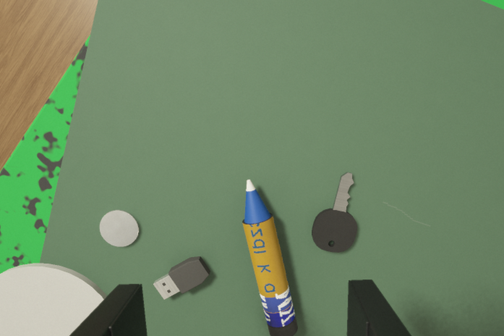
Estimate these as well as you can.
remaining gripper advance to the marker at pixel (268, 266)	6.8 centimetres.
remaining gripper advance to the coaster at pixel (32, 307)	8.0 centimetres.
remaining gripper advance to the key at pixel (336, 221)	8.3 centimetres.
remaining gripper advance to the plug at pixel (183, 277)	7.8 centimetres.
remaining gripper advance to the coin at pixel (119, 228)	8.2 centimetres.
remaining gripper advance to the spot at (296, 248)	8.6 centimetres.
